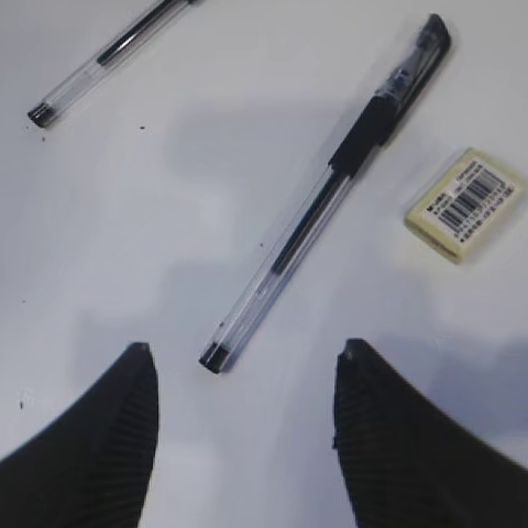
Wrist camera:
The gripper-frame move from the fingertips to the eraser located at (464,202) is 71 mm to the right, 14 mm up and 59 mm forward.
